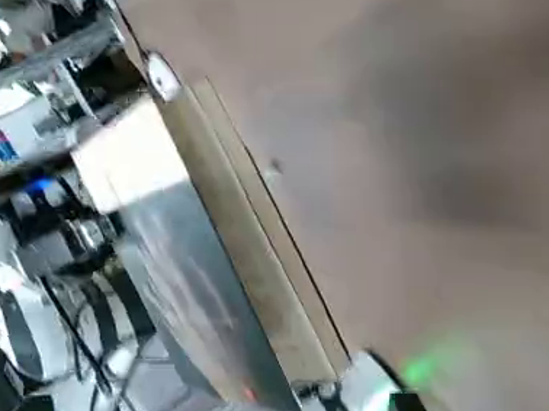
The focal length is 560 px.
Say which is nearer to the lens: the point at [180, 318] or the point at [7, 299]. The point at [180, 318]
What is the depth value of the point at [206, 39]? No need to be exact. ~100cm
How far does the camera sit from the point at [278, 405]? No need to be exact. ~34cm
